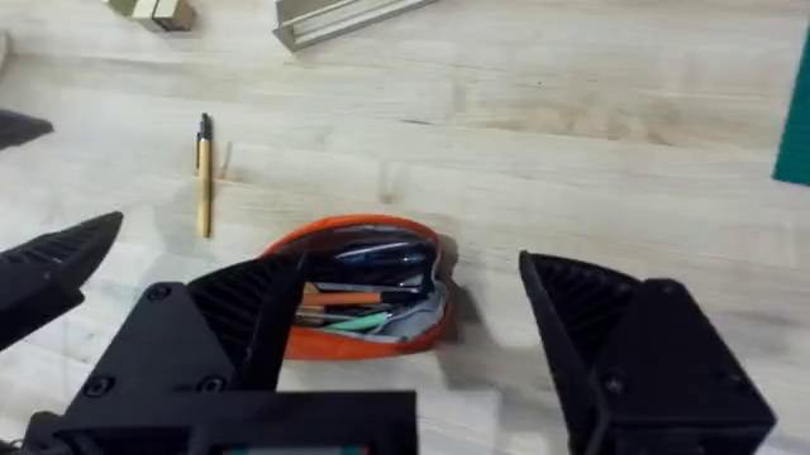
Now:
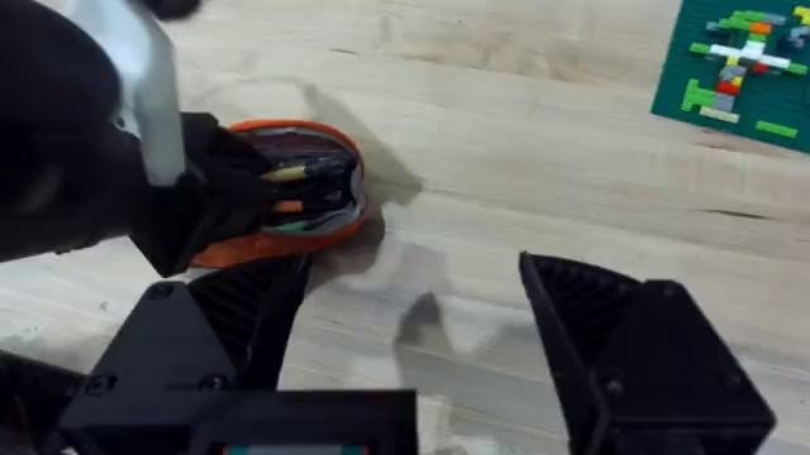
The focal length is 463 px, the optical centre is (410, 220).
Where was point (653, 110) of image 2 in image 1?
[776, 175]
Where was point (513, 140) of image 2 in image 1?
[607, 215]
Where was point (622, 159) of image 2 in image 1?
[739, 235]
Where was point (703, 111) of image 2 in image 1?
out of view
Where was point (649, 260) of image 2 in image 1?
[782, 356]
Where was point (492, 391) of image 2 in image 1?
out of view
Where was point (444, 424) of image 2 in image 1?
out of view
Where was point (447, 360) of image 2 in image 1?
out of view
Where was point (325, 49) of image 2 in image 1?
[398, 121]
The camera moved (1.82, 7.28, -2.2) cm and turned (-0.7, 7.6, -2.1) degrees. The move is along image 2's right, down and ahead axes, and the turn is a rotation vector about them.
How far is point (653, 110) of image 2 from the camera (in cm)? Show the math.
Same point in image 1: (776, 175)
Lens distortion: small
Without the rotation = (776, 175) rotated by (0.7, -7.6, 2.1) degrees = (687, 185)
Shift in y = 185 − 110 = 75 px
Pixels from centre = 185 − 220 = -35 px
Depth = (focal length × move down − pixels from centre × move ahead) / shift = (463 × 7.28 − (-35) × (-2.2)) / 75 = (3370.64 − 77) / 75 = 3293.64 / 75 = 43.9 cm
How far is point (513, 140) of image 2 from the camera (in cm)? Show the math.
Same point in image 1: (607, 215)
Lens distortion: small
Without the rotation = (607, 215) rotated by (0.7, -7.6, 2.1) degrees = (538, 215)
Shift in y = 215 − 140 = 75 px
Pixels from centre = 215 − 220 = -5 px
Depth = (focal length × move down − pixels from centre × move ahead) / shift = (463 × 7.28 − (-5) × (-2.2)) / 75 = (3370.64 − 11) / 75 = 3359.64 / 75 = 44.8 cm
